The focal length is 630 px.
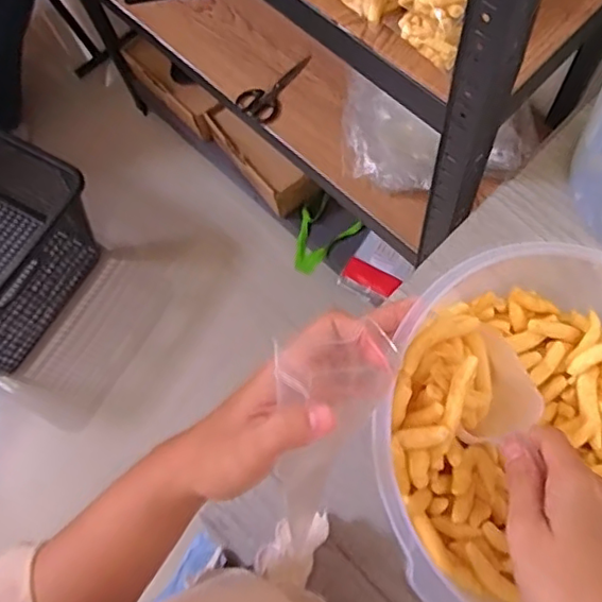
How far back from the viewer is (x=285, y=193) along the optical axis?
1231 millimetres

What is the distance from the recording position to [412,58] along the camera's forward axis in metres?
0.54

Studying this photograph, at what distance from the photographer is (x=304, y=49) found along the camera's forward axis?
1.01 metres

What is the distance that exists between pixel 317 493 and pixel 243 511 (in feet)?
0.19

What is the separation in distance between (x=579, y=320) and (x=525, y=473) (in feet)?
0.44

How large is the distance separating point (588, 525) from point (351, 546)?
247mm

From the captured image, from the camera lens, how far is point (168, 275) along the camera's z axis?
1605 mm

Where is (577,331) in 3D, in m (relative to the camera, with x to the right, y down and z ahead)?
(0.190, 0.019, 0.419)

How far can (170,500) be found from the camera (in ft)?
1.11

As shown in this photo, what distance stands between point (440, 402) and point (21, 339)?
1.22 meters

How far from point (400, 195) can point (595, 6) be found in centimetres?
40.1

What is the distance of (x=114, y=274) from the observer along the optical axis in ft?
4.88

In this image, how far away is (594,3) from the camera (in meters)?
0.54

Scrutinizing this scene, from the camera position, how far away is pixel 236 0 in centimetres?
106.2

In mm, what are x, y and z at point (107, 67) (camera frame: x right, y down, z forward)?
(-498, -621, 1620)

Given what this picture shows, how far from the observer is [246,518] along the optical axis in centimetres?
52.6

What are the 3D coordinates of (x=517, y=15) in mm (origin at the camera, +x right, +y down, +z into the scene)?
(153, -202, 401)

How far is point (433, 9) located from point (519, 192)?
20.1 centimetres
